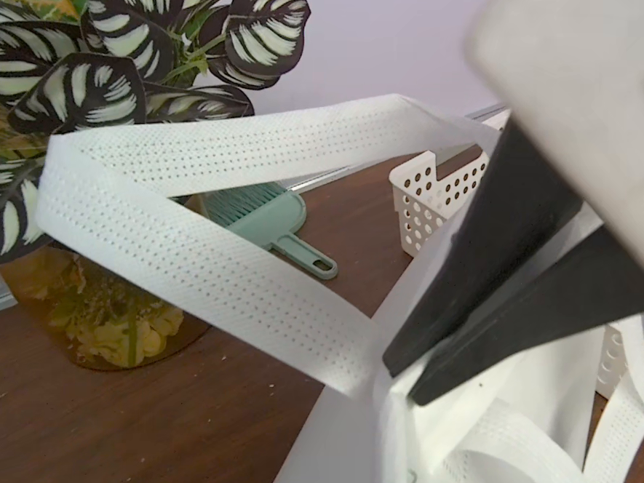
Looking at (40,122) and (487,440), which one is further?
(40,122)

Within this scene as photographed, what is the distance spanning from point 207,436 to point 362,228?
0.24 metres

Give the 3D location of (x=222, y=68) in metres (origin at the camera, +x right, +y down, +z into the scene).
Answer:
(-0.055, -0.096, 0.320)

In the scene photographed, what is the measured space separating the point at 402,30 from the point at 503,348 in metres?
0.57

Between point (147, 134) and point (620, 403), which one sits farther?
point (620, 403)

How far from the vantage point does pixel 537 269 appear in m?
0.11

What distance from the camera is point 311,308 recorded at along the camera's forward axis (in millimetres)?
135

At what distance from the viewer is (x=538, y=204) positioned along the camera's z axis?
0.315 ft

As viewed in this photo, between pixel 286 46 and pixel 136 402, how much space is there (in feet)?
0.91

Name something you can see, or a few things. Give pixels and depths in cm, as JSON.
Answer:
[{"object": "green scoop", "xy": [271, 222], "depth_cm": 55.4}]

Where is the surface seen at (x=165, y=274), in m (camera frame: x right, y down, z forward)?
(-0.038, 0.008, 0.139)

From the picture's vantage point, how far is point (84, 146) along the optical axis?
16.2 centimetres

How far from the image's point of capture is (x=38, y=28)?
0.815 feet

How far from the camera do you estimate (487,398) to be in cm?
12.8

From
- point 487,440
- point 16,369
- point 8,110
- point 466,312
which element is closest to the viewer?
point 466,312

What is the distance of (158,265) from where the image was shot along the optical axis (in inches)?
5.52

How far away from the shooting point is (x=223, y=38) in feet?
1.04

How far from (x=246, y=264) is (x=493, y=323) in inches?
2.65
